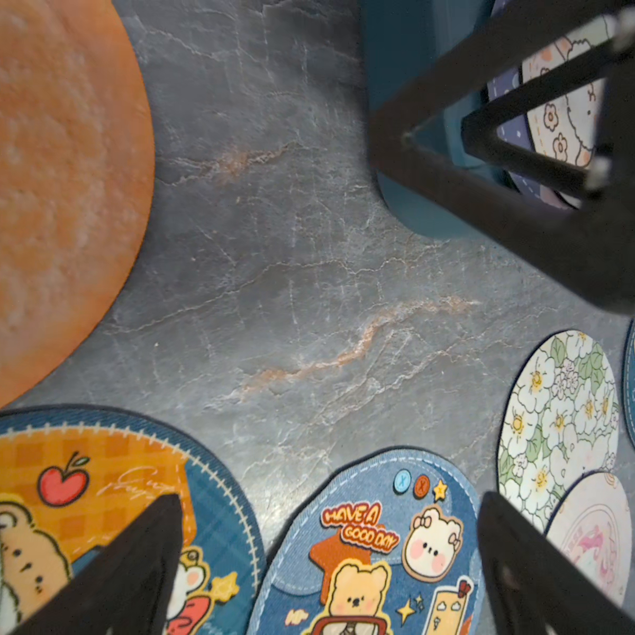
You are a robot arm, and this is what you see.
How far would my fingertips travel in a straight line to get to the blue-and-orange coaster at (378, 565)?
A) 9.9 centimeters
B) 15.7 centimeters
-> B)
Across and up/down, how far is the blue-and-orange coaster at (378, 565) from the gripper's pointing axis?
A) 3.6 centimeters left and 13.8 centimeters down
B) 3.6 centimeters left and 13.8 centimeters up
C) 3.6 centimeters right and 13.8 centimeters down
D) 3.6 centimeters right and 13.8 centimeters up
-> C)
